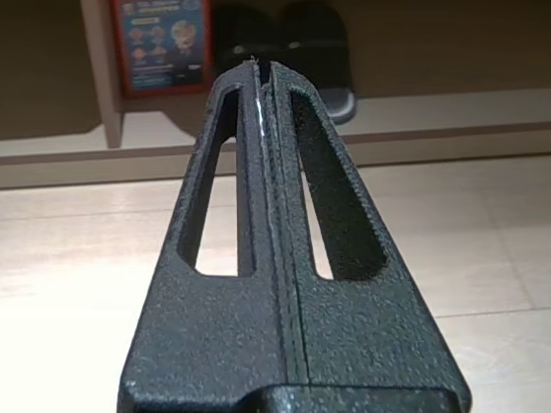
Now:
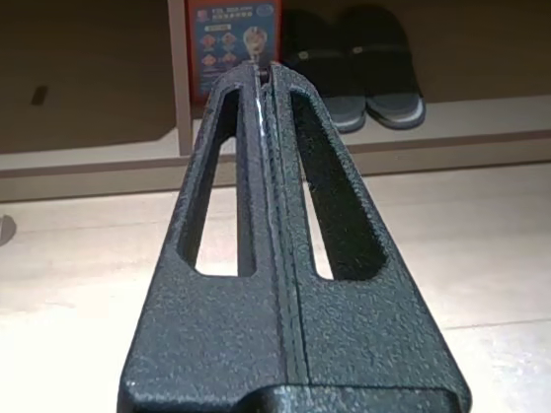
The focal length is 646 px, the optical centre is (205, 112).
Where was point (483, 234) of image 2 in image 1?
[408, 229]
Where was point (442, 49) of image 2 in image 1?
[381, 46]
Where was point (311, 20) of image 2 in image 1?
[252, 15]
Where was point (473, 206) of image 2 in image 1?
[401, 202]
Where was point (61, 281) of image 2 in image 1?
out of view
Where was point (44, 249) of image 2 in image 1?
out of view
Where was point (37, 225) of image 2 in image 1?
out of view
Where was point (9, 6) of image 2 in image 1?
out of view
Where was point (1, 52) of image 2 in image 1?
out of view
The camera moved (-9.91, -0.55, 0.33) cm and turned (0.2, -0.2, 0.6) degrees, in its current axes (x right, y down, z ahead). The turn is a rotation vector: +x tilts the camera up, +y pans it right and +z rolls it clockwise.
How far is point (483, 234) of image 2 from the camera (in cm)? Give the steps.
In image 1: (408, 229)
Lens distortion: small
Without the rotation = (408, 229) rotated by (-0.2, 0.2, -0.6) degrees = (412, 229)
Shift in x = 412 - 483 = -71 px
Pixels from centre = 412 - 205 = 207 px
Depth = (focal length × move right - pixels from centre × move ahead) / shift = (646 × (-9.91) - 207 × 0.33) / (-71) = (-6401.86 - 68.31) / (-71) = -6470.17 / (-71) = 91.1 cm
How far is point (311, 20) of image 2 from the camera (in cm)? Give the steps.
In image 1: (252, 15)
Lens distortion: small
Without the rotation = (252, 15) rotated by (-0.2, 0.2, -0.6) degrees = (253, 17)
Shift in x = 253 - 311 = -58 px
Pixels from centre = 253 - 205 = 48 px
Depth = (focal length × move right - pixels from centre × move ahead) / shift = (646 × (-9.91) - 48 × 0.33) / (-58) = (-6401.86 - 15.84) / (-58) = -6417.7 / (-58) = 110.6 cm
